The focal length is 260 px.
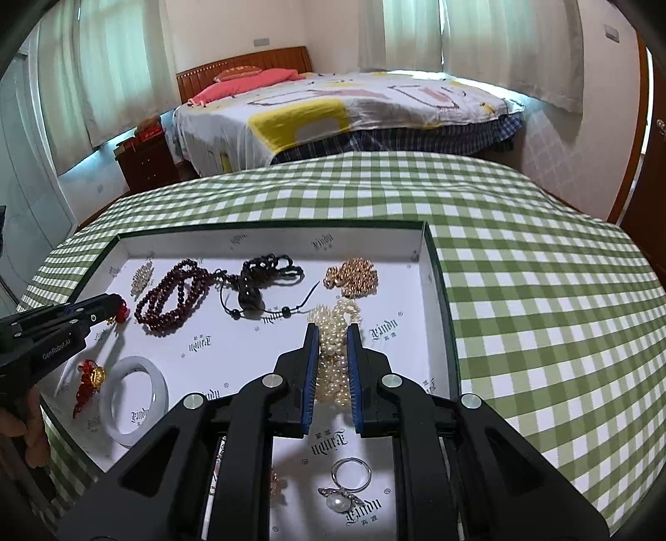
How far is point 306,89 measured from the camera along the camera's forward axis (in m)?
0.72

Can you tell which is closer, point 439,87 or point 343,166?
point 343,166

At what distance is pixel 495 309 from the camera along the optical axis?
155 millimetres

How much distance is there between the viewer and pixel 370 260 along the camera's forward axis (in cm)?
19.7

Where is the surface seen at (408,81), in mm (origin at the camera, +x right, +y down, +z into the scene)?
(351, -867, 922)

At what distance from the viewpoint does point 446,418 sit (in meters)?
0.06

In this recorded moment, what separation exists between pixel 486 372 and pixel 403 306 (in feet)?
0.23

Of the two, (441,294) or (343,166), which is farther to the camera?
(343,166)

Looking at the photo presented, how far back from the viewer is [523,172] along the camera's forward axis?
114.9 cm

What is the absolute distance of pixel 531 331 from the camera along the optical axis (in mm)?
137

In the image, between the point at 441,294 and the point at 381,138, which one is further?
the point at 381,138

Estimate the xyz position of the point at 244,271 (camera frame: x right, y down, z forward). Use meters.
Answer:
(-0.064, 0.002, 0.179)

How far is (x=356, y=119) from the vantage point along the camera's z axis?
50.7 cm

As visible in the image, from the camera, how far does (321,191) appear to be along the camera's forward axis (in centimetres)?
27.0

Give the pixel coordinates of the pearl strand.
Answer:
(333,354)

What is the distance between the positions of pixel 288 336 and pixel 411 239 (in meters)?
0.11

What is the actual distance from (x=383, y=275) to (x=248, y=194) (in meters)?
0.20

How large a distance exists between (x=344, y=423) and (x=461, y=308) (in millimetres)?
108
